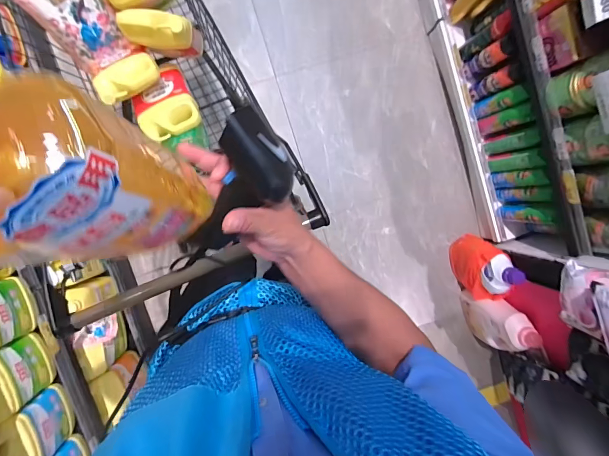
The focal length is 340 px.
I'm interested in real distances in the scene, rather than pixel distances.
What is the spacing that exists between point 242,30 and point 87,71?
2.136ft

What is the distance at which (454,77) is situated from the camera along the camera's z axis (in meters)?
1.273

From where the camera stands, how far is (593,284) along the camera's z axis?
2.806ft

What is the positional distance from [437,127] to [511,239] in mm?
518

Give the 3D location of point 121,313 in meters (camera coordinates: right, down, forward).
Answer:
(-0.619, 0.290, 1.161)

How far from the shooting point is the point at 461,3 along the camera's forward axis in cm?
114.9

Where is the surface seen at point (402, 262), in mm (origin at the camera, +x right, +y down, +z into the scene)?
(406, 143, 1422)

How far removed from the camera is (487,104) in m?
1.145

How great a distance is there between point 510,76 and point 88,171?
1.236 m

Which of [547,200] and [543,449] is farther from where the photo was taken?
[543,449]

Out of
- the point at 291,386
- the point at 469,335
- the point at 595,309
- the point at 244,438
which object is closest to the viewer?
the point at 244,438

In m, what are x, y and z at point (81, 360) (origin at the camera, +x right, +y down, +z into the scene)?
(-0.632, 0.376, 0.970)

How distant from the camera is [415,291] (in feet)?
4.658

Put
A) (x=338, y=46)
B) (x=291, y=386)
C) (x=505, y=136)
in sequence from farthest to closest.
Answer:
(x=338, y=46), (x=505, y=136), (x=291, y=386)

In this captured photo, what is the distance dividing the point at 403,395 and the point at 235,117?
284 mm

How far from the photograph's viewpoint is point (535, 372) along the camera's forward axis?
1.154m

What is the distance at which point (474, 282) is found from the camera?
1.287m

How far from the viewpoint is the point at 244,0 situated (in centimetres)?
126.7

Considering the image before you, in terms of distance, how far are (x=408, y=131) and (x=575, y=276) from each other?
2.498 ft

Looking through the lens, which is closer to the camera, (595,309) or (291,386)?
(291,386)

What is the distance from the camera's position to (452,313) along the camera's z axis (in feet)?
4.705

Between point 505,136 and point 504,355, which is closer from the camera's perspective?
point 505,136

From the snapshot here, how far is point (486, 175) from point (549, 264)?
38.1cm
